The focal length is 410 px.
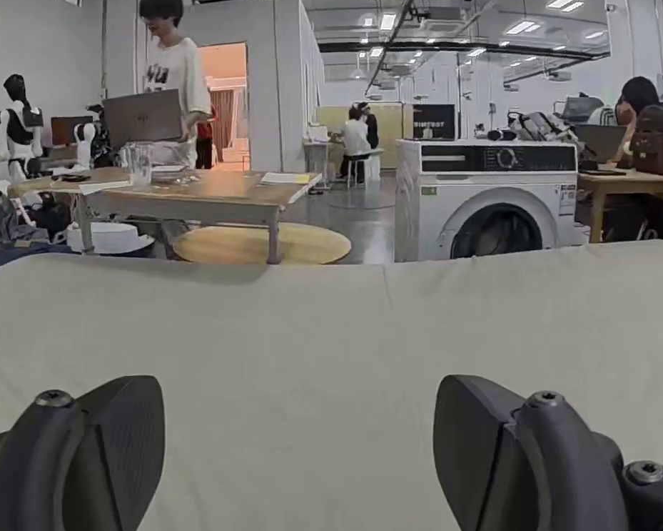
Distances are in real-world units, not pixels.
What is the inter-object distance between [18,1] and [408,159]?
204.77 inches

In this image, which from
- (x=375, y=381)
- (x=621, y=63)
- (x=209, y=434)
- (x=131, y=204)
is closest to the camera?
(x=209, y=434)

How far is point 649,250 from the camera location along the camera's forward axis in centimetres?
95.0

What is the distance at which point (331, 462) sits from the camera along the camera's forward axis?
37.0 cm

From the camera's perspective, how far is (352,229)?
389.0cm

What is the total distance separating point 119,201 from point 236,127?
5.38 m

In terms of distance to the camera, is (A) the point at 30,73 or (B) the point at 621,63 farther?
(B) the point at 621,63

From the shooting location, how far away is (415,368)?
1.760 feet

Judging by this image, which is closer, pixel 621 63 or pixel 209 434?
pixel 209 434

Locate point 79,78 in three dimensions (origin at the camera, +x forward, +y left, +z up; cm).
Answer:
(456.0, 355.5, 253.4)

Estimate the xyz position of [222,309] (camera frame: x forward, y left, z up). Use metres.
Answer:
(0.718, 0.195, -0.083)

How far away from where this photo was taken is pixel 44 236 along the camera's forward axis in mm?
1648

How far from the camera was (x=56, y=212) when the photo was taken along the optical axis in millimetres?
2867

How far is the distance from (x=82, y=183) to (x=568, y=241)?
5.385 ft

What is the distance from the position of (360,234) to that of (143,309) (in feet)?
10.19

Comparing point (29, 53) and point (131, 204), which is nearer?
point (131, 204)

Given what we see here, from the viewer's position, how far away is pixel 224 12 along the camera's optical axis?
5250mm

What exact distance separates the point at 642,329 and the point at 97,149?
3.02m

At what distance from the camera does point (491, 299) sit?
0.75 meters

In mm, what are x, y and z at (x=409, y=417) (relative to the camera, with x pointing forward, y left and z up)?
(435, -87, -171)

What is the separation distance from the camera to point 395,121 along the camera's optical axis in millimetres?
7003

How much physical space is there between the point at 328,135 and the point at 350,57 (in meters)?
2.06

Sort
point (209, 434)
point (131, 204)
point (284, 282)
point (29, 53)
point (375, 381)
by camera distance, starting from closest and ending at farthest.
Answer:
point (209, 434) < point (375, 381) < point (284, 282) < point (131, 204) < point (29, 53)
